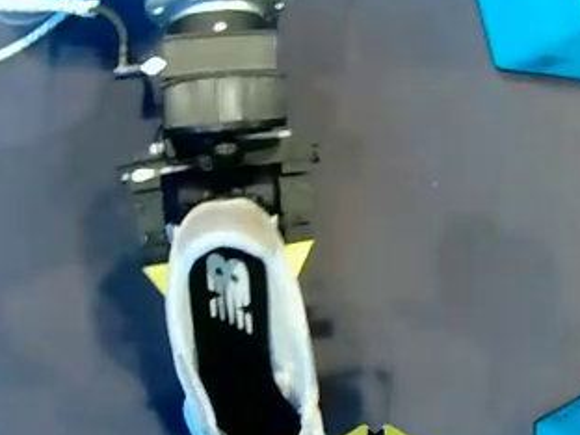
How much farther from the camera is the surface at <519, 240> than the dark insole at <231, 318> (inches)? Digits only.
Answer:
2.8
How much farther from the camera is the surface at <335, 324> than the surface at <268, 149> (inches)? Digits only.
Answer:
2.8
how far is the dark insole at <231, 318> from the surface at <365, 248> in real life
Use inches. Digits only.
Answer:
5.1
